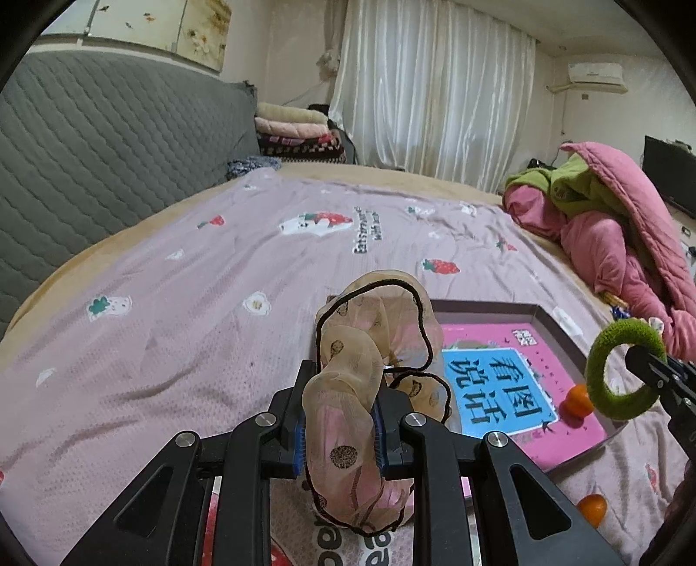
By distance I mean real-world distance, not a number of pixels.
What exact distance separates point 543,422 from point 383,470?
228 mm

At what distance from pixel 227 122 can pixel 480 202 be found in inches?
48.81

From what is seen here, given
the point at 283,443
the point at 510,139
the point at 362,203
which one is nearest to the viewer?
the point at 283,443

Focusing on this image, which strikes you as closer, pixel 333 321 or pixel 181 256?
pixel 333 321

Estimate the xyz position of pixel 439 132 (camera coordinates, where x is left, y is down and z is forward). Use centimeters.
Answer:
(-96.7, -169.2, 223.1)

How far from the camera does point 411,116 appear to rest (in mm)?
2180

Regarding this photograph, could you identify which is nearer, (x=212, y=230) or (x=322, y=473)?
(x=322, y=473)

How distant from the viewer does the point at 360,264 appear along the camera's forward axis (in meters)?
0.427

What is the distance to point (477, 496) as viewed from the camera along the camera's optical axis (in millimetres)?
55

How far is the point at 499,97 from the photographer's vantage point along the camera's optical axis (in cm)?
192.5

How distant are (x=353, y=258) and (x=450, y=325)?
7.85 inches

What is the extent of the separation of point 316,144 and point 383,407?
1889mm

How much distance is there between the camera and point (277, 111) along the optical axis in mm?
1452

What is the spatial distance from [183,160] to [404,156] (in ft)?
7.415

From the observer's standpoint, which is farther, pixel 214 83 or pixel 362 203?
pixel 214 83

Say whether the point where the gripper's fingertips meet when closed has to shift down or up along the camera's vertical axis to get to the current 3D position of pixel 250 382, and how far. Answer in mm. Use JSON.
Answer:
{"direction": "down", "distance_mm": 40}

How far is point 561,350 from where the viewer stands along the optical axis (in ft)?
0.852

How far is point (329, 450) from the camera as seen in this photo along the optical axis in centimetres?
7.7

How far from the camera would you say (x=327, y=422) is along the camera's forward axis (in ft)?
0.262

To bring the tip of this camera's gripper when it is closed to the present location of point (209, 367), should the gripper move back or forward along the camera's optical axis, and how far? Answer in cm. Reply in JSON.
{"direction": "forward", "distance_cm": 9.3}

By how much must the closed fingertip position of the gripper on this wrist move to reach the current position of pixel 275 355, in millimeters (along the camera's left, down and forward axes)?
(67, 20, 122)

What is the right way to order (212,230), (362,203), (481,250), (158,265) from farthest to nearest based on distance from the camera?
(362,203)
(481,250)
(212,230)
(158,265)

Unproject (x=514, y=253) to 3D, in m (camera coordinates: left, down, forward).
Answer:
(-0.412, -0.110, 0.550)

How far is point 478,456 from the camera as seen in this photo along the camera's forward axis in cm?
6.2

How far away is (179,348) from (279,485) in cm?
16.7

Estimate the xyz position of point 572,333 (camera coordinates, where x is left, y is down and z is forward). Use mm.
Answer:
(-359, 54, 307)

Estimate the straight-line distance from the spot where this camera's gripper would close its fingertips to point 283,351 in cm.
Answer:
14.2
